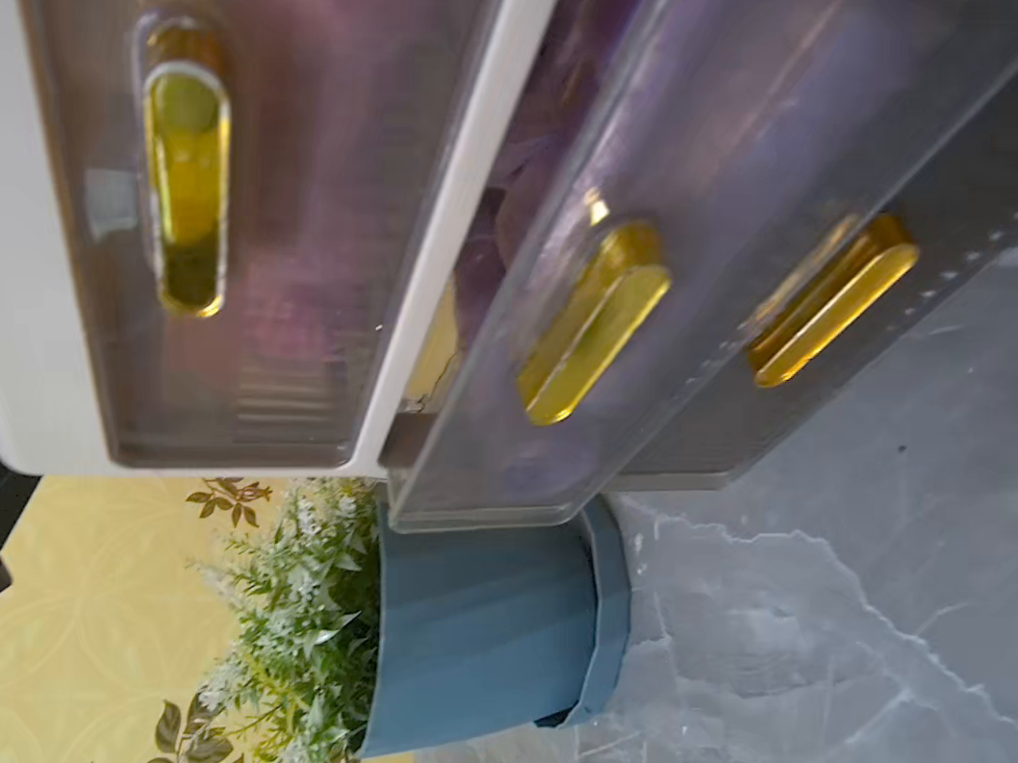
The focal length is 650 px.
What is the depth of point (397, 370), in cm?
14.4
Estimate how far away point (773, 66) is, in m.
0.095
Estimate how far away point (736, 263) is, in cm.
12.4
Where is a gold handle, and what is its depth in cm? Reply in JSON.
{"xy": [621, 289], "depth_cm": 11.1}
